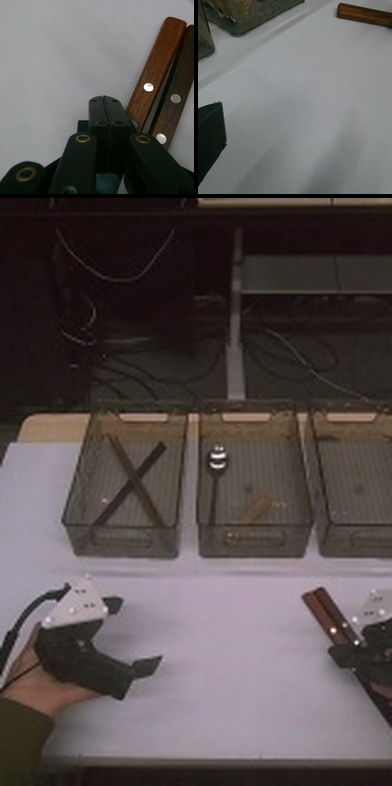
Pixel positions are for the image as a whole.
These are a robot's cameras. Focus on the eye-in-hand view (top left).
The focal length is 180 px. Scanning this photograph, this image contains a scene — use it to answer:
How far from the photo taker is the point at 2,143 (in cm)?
10.9

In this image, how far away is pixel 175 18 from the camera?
0.13 m

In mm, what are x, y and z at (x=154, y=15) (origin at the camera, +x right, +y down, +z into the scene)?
(45, -65, 144)

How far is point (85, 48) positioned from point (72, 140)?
0.287 feet

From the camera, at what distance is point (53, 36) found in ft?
0.46

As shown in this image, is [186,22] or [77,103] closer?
[77,103]

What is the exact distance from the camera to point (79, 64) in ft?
0.42

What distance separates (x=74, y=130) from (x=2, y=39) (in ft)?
0.32

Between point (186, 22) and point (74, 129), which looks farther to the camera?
point (186, 22)

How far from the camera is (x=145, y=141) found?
0.07 m

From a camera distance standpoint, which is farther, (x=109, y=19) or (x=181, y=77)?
(x=109, y=19)

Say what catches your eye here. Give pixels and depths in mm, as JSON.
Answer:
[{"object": "handles", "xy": [158, 65], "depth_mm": 118}]

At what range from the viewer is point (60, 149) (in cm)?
10.8

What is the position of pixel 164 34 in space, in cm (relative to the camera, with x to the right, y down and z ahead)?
(4.7, -4.4, 12.6)

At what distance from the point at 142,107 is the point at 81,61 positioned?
0.06m

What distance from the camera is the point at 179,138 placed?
11.1cm

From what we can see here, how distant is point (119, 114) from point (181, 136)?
0.178 ft

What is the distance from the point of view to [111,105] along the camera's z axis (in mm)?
89
